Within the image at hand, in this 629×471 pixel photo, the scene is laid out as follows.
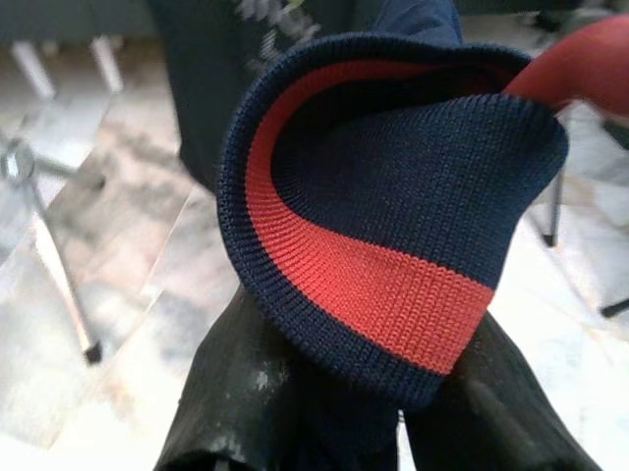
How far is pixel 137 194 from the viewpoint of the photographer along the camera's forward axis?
0.907 m

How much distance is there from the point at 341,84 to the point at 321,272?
3.1cm

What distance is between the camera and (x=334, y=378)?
0.202 ft

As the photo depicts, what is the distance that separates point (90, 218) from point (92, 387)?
36.8 centimetres

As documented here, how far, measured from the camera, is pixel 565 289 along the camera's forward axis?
2.840 feet

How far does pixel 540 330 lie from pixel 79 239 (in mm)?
986

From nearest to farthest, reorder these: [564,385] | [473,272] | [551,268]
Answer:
[473,272] → [564,385] → [551,268]

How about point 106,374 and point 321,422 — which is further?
point 106,374

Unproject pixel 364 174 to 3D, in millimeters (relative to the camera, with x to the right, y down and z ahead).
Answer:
(8, -10, 65)

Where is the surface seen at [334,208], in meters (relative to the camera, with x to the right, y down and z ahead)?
(0.004, -0.005, 0.065)

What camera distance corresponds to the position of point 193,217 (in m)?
0.885

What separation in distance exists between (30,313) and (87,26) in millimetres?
637

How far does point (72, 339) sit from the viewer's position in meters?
0.733

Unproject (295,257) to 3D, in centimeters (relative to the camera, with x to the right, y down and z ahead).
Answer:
(-0.3, 0.3, 6.1)

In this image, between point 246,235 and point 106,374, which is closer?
point 246,235

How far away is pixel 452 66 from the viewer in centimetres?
6.5

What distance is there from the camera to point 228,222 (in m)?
0.060

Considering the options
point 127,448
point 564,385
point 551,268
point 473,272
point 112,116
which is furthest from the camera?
point 112,116

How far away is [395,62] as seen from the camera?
6.3 cm

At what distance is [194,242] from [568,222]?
900mm

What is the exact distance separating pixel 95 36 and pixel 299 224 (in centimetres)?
108.6

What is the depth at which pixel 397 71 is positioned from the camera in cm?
6.5

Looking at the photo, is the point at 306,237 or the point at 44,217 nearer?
the point at 306,237
